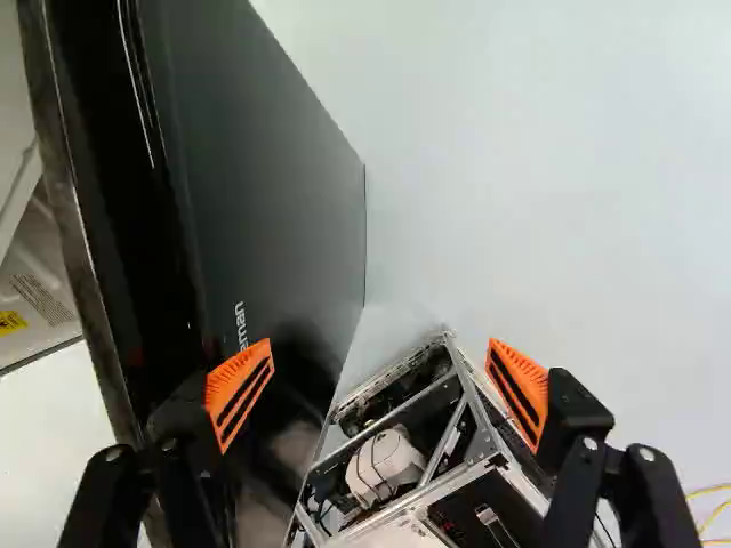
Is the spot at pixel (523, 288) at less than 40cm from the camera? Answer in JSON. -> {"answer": false}
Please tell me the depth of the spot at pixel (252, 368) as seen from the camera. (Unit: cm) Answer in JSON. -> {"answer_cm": 15.6}
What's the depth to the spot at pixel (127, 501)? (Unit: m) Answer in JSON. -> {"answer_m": 0.099}
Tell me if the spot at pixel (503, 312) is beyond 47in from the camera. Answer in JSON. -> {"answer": false}
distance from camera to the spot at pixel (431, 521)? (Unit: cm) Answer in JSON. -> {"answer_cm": 47.5}
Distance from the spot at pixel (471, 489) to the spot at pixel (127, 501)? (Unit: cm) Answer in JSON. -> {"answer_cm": 53.5}
